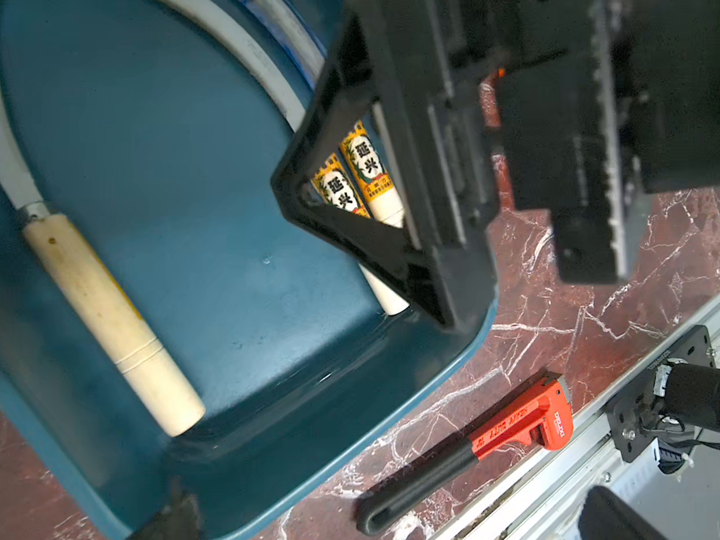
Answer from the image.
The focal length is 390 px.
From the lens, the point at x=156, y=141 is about 24.2 cm away.
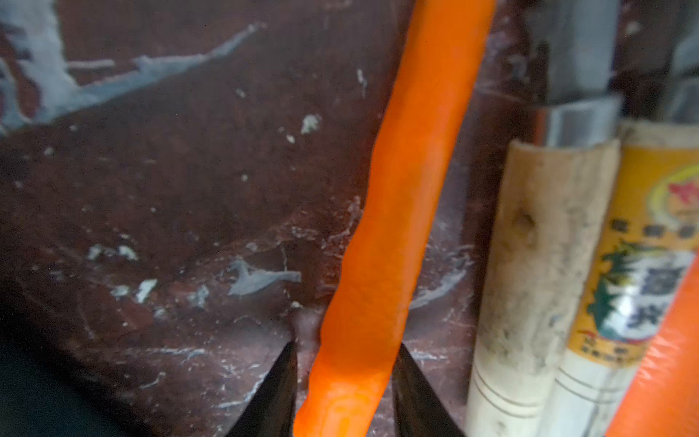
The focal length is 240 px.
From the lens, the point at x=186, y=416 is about 11.7 cm away.
